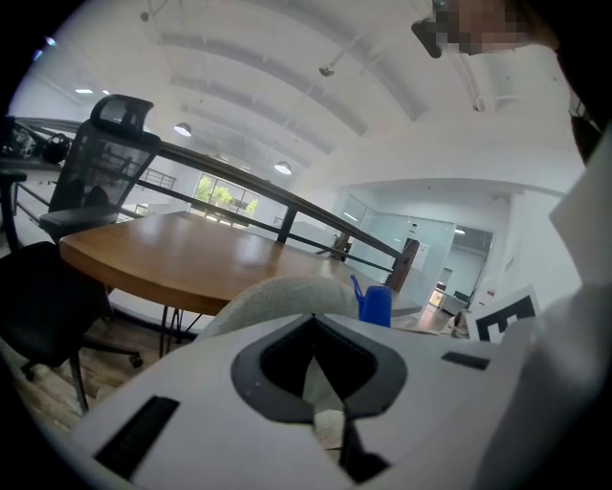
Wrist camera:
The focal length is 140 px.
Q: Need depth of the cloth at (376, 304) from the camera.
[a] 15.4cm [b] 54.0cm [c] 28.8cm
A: a
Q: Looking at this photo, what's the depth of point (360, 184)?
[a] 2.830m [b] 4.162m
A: a
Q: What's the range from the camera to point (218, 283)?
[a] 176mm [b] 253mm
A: a
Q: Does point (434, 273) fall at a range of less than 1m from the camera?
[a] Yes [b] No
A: b
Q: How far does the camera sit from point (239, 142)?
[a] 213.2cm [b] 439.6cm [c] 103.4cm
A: b
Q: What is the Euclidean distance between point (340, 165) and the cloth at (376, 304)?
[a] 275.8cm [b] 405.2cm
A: b
